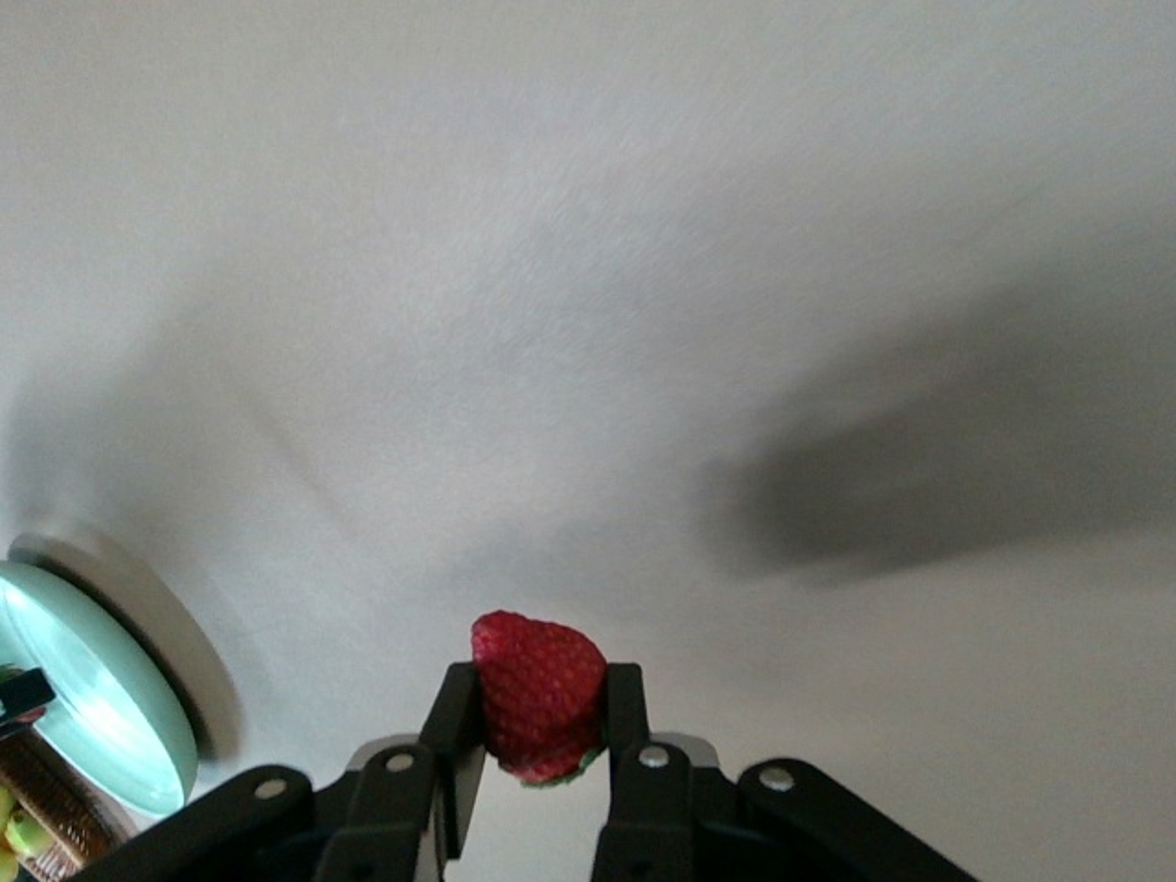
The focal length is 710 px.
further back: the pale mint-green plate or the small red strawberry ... the pale mint-green plate
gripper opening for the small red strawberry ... 0.024 metres
